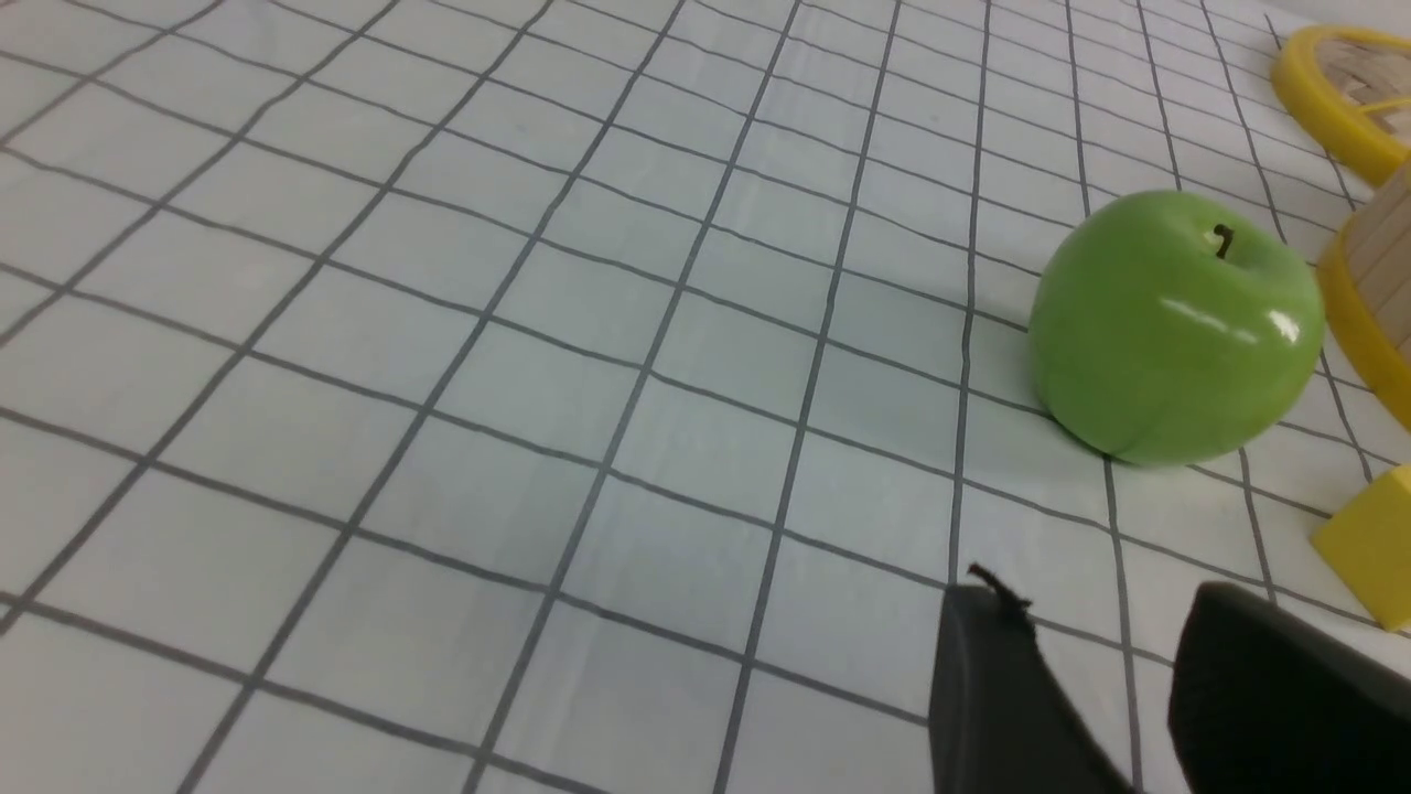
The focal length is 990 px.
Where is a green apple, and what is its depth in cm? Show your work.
Pixel: (1177, 304)
Edges: (1104, 451), (1238, 216)
Apparent size = √((1238 − 1104)² + (451 − 216)²) = 271 px
Actual size ≈ 7.8 cm
Distance from the camera = focal length × actual size / apparent size = 990 × 7.8 / 271 = 28.5 cm
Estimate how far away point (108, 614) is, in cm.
20.4
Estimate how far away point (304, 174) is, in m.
0.306
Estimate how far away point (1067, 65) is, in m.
0.514
